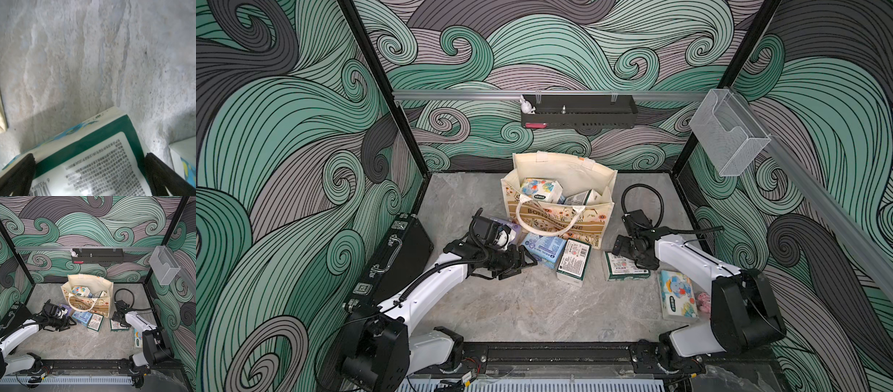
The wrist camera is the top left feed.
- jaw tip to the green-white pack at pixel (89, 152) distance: 1.6cm
